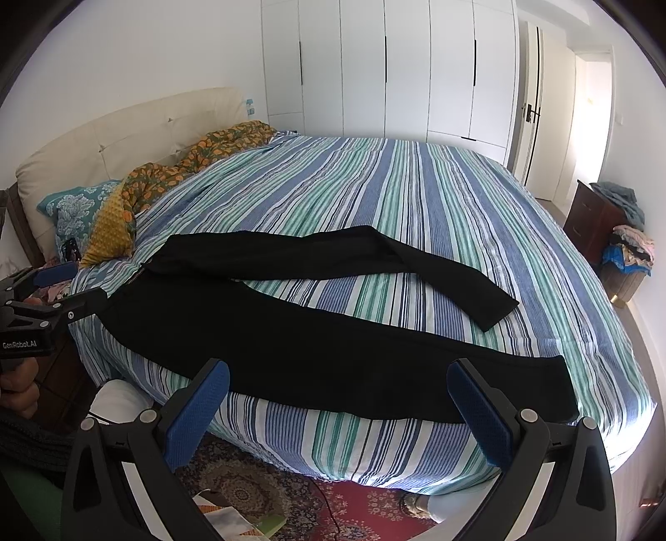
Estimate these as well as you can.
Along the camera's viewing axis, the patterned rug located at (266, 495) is 53 cm out.
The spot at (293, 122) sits 211 cm from the camera.
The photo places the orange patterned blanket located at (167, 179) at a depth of 80 cm.
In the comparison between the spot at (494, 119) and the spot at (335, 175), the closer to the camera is the spot at (335, 175).
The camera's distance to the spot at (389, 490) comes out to 54 cm.
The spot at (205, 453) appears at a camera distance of 60 cm.
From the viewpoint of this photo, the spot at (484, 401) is 8 cm away.
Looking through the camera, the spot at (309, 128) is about 213 cm away.
